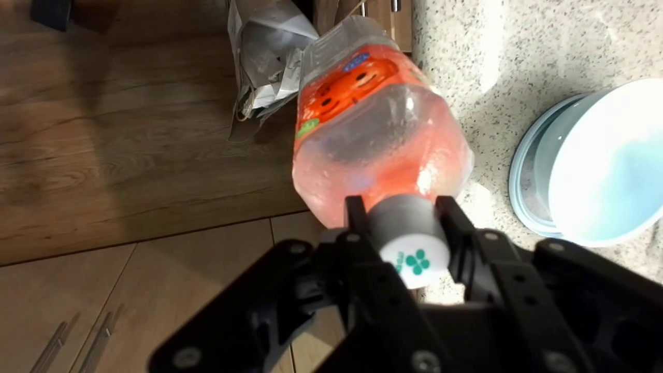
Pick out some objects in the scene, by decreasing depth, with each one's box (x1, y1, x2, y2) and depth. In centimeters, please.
1. wooden cabinet: [72, 220, 273, 373]; 95.1 cm
2. wooden cabinet: [0, 244, 135, 373]; 88.9 cm
3. wooden cabinet: [271, 212, 345, 373]; 69.8 cm
4. light blue bowl: [534, 79, 663, 247]; 45.8 cm

